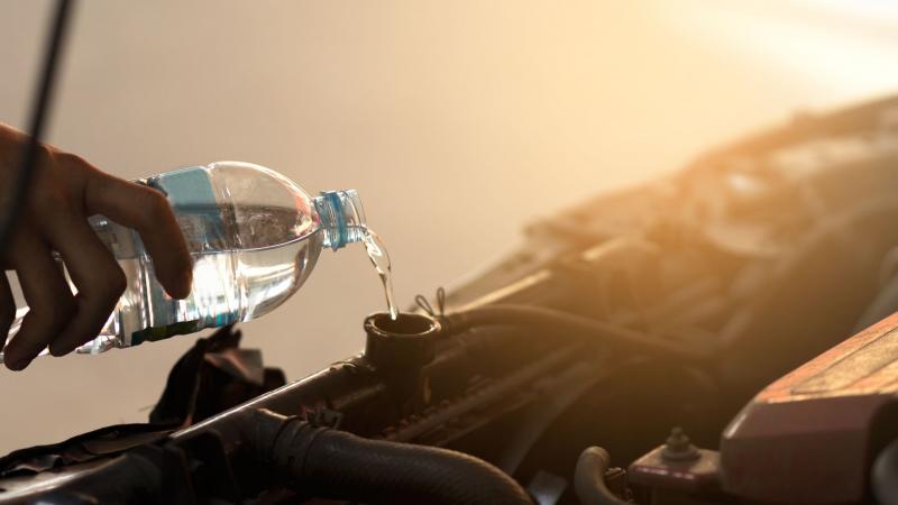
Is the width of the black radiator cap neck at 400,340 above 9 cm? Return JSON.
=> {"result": false}
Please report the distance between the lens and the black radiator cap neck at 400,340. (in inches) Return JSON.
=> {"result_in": 32.4}
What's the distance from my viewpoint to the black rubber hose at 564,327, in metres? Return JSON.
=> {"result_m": 0.949}
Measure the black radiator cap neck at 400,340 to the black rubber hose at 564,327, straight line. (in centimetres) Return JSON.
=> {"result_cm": 15.8}
